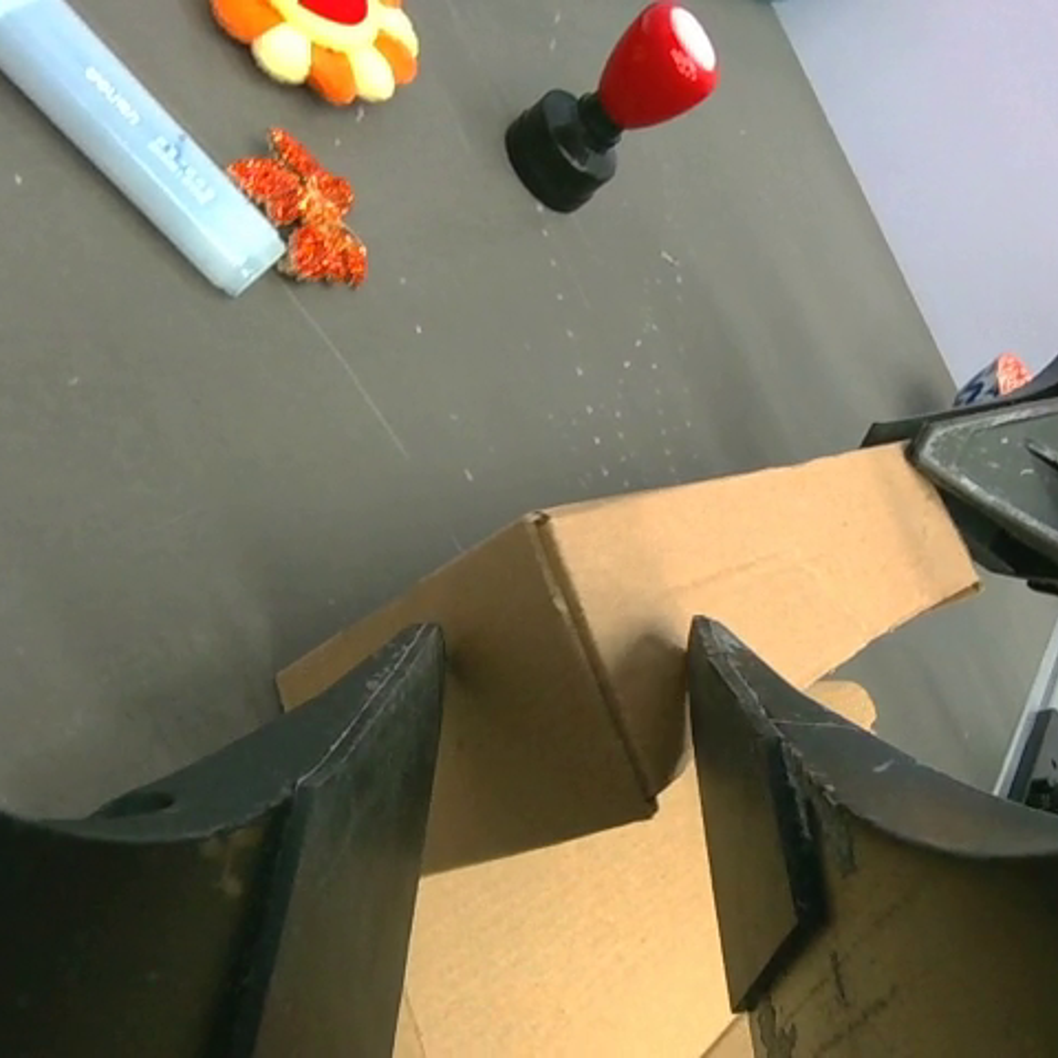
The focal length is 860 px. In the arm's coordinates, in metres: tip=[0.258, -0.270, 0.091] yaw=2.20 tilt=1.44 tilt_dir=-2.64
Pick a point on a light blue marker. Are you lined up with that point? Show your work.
Light blue marker: at (42, 45)
Going straight down, the gripper lands at: (561, 641)
Offset right in the image: about -0.105 m
Offset up in the image: about 0.127 m
Image right, in the arm's axes = (cos(yaw), sin(yaw)) = (cos(2.20), sin(2.20)) = (-0.589, 0.808)
Image up, in the arm's axes = (-sin(yaw), cos(yaw)) = (-0.808, -0.589)
Move = offset right * image right + offset up * image up = -0.105 * (-0.589, 0.808) + 0.127 * (-0.808, -0.589) = (-0.041, -0.160) m
Target = tip + move = (0.258, -0.270) + (-0.041, -0.160) = (0.217, -0.430) m
Distance to move = sqrt((-0.041)^2 + (-0.160)^2) = 0.165 m
Lined up (within 0.02 m)? 0.165 >= 0.02, so no
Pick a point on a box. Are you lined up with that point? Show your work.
Box: at (567, 920)
Going straight down, the gripper lands at: (561, 641)
Offset right in the image: about 0.075 m
Offset up in the image: about -0.034 m
Image right, in the arm's axes = (cos(yaw), sin(yaw)) = (cos(2.20), sin(2.20)) = (-0.589, 0.808)
Image up, in the arm's axes = (-sin(yaw), cos(yaw)) = (-0.808, -0.589)
Move = offset right * image right + offset up * image up = 0.075 * (-0.589, 0.808) + (-0.034) * (-0.808, -0.589) = (-0.017, 0.081) m
Target = tip + move = (0.258, -0.270) + (-0.017, 0.081) = (0.241, -0.189) m
Distance to move = sqrt((-0.017)^2 + 0.081^2) = 0.083 m
Lined up (within 0.02 m)? 0.083 >= 0.02, so no
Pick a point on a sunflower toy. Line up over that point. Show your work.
Sunflower toy: at (351, 49)
Going straight down, the gripper lands at: (561, 641)
Offset right in the image: about -0.039 m
Offset up in the image: about 0.196 m
Image right, in the arm's axes = (cos(yaw), sin(yaw)) = (cos(2.20), sin(2.20)) = (-0.589, 0.808)
Image up, in the arm's axes = (-sin(yaw), cos(yaw)) = (-0.808, -0.589)
Move = offset right * image right + offset up * image up = -0.039 * (-0.589, 0.808) + 0.196 * (-0.808, -0.589) = (-0.135, -0.147) m
Target = tip + move = (0.258, -0.270) + (-0.135, -0.147) = (0.123, -0.417) m
Distance to move = sqrt((-0.135)^2 + (-0.147)^2) = 0.200 m
Lined up before the move (within 0.02 m)? 0.200 >= 0.02, so no
